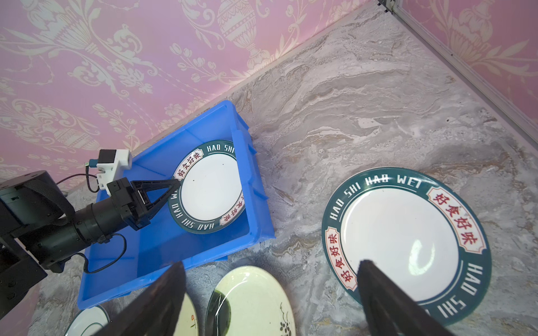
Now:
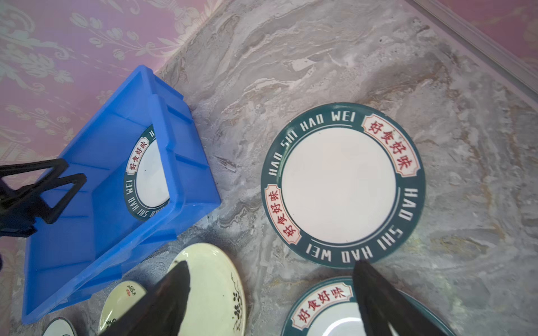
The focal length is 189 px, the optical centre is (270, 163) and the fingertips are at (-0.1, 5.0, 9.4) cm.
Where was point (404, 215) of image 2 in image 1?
[467, 289]
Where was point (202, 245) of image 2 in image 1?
[254, 269]
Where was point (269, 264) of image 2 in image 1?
[320, 303]
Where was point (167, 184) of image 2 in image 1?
[249, 216]
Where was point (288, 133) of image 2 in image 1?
[352, 184]
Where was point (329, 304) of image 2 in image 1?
out of view
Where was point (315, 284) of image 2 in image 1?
[367, 333]
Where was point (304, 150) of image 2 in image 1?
[367, 203]
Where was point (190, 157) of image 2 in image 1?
[259, 189]
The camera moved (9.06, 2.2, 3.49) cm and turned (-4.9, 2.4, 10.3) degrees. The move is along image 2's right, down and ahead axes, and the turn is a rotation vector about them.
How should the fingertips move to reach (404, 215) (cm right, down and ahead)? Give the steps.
Match in image 1: (467, 289)
Lens distortion: small
With the camera's turn undone = (467, 289) rotated by (4.9, -2.4, -10.3) degrees = (460, 230)
Shift in x = 460 - 404 = 56 px
Pixels from centre = 460 - 270 = 190 px
Depth = (focal length * move right - pixels from centre * move ahead) / shift = (189 * 9.06 - 190 * 3.49) / 56 = (1712.34 - 663.1) / 56 = 1049.24 / 56 = 18.7 cm
Right of the camera: about 13.3 cm
Down from the camera: about 4.8 cm
Offset = (right, down, depth) - fingertips = (13.3, 4.8, 18.7) - (-0.1, 5.0, 9.4) = (13.4, -0.2, 9.3) cm
Would closing now pinch that exact spot? no
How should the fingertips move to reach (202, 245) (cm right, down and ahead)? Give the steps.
Match in image 1: (254, 269)
Lens distortion: small
With the camera's turn undone = (254, 269) rotated by (4.9, -2.4, -10.3) degrees = (264, 251)
Shift in x = 264 - 202 = 62 px
Pixels from centre = 264 - 270 = -6 px
Depth = (focal length * move right - pixels from centre * move ahead) / shift = (189 * 9.06 - (-6) * 3.49) / 62 = (1712.34 - (-20.94)) / 62 = 1733.28 / 62 = 28.0 cm
Right of the camera: about -10.0 cm
Down from the camera: about 11.3 cm
Offset = (right, down, depth) - fingertips = (-10.0, 11.3, 28.0) - (-0.1, 5.0, 9.4) = (-9.9, 6.3, 18.6) cm
Would closing now pinch that exact spot? no
